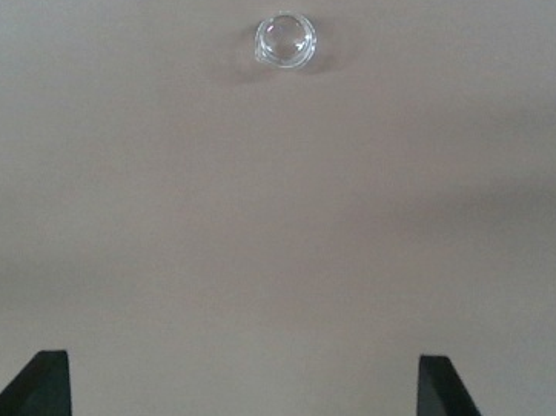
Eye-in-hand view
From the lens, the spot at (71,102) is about 54.4 cm away.
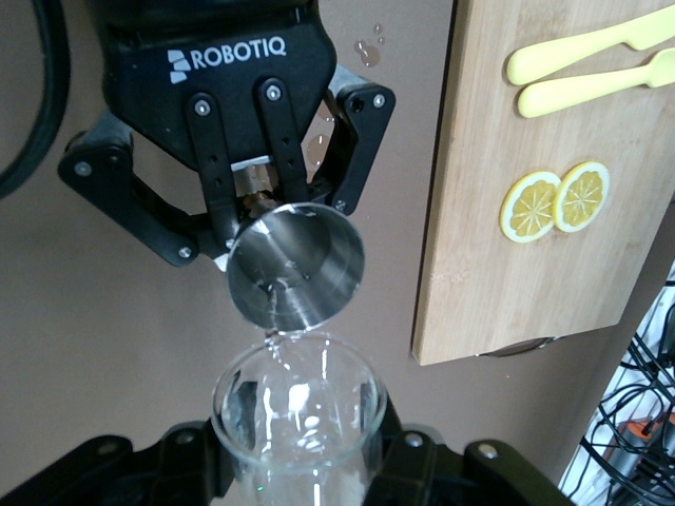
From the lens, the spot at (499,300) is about 35.7 cm away.
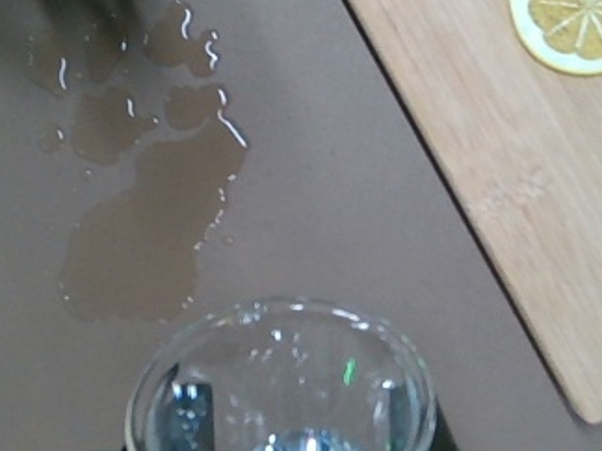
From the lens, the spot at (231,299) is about 31.3 cm away.
